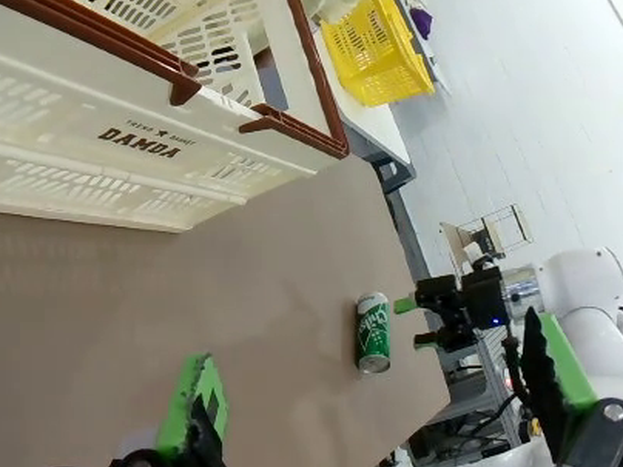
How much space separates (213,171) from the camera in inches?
17.55

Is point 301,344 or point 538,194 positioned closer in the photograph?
point 301,344

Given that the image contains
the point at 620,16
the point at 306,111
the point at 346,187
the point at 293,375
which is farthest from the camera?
the point at 620,16

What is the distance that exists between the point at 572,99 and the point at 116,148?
440.6cm

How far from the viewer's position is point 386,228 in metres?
1.259

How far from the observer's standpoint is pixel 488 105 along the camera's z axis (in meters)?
4.380

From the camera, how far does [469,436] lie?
9.112ft

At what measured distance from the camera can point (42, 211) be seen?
0.409 m

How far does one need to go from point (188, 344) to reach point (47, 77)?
1.106 feet

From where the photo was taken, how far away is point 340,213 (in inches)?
40.76

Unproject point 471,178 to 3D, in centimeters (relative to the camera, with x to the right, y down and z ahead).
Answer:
(132.0, -45.5, 447.5)

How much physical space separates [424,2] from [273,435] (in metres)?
4.786

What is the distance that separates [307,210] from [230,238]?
0.263 meters

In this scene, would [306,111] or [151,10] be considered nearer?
[306,111]

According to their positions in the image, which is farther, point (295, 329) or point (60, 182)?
point (295, 329)

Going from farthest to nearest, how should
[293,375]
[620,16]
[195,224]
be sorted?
[620,16], [293,375], [195,224]

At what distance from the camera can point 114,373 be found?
0.434 metres

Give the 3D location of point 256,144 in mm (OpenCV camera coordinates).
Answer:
(-42, -67, 418)

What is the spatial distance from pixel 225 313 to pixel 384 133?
3.795 ft

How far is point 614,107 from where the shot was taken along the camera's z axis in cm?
385.8

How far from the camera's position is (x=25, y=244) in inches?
15.71

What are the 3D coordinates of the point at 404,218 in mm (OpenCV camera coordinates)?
(797, -130, 4725)

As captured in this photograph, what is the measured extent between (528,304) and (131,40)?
2.268ft
